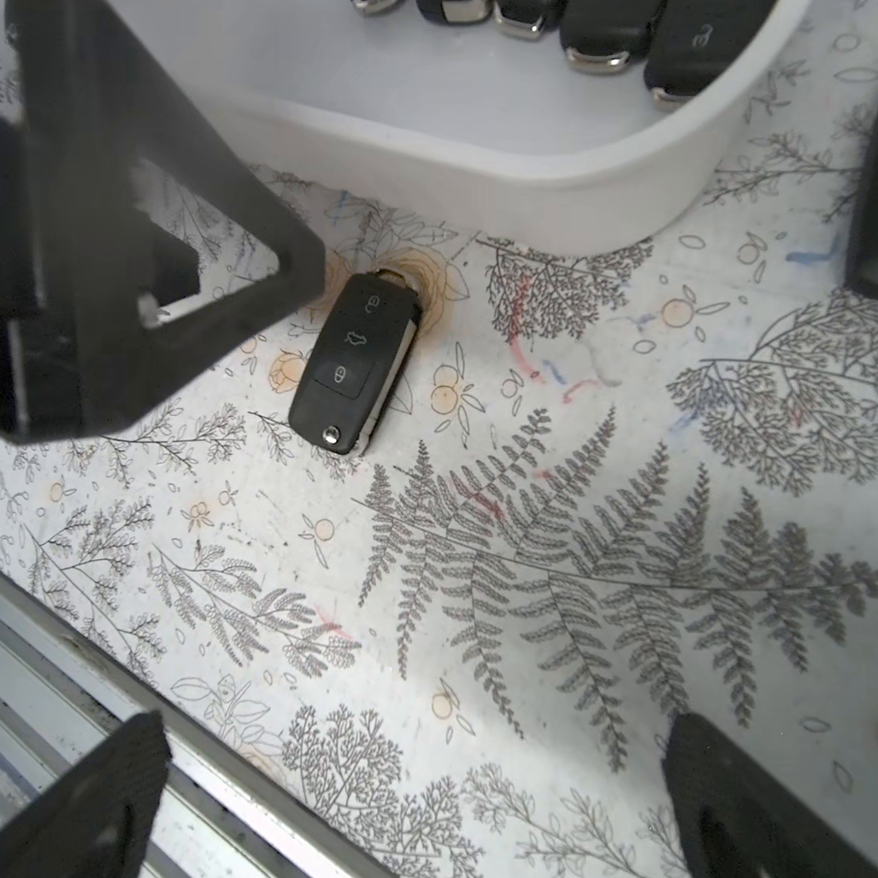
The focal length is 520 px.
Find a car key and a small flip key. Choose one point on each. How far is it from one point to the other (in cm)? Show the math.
Car key: at (368, 333), depth ≈ 19.0 cm
Small flip key: at (599, 18), depth ≈ 17.1 cm
Offset in the image plane ≈ 12.2 cm
Depth offset = 19.0 − 17.1 = 1.9 cm
Distance = √(offset in the image plane² + depth offset²) = √(12.2² + 1.9²) = 12.3 cm
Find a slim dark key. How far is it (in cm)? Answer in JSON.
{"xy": [532, 18], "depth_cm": 18.6}
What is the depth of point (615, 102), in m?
0.181
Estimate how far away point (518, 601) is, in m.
0.172
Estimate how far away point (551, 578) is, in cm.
17.0
